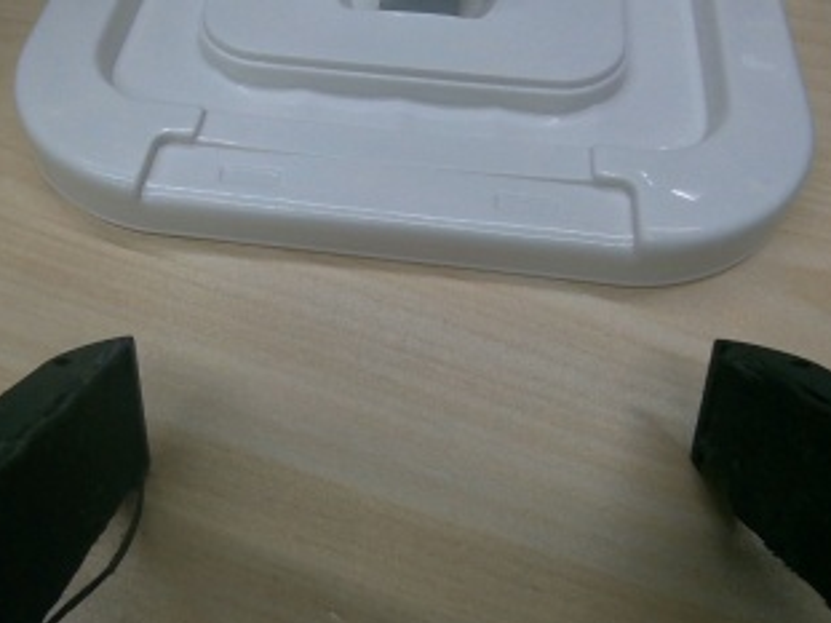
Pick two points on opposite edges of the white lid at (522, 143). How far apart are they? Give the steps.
True span ≈ 15.5 cm
Edges: (33, 143), (810, 143)
Span in the image = 810 − 33 = 777 px
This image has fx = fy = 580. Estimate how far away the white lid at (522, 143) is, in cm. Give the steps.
Distance = focal length × true span / span in the image = 580 × 15.5 / 777 = 11.6 cm
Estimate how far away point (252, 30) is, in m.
0.132
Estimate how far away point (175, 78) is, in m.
0.133
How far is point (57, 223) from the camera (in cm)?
12.2
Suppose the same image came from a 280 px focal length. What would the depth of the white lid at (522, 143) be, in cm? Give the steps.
Distance = focal length × true span / span in the image = 280 × 15.5 / 777 = 5.6 cm
